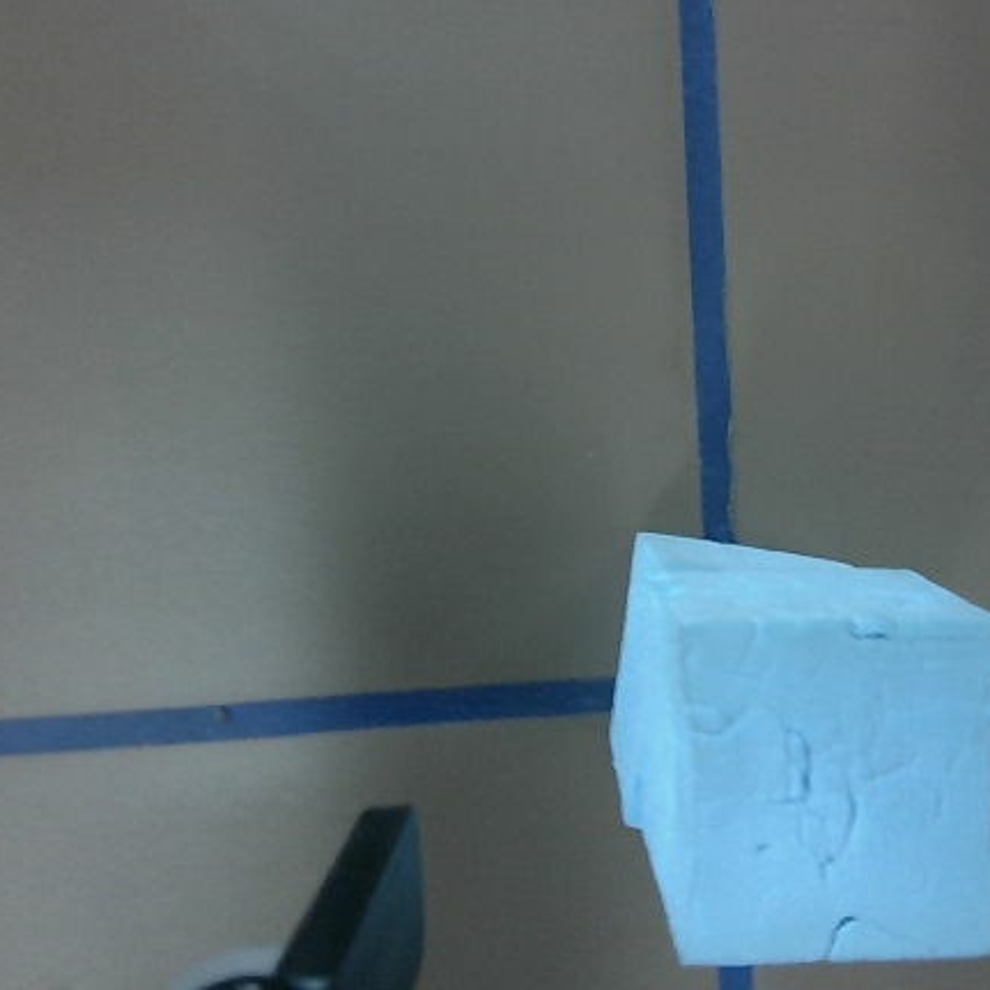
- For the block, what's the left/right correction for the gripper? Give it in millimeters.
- Right by 15 millimetres
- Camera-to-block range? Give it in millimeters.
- 186 millimetres
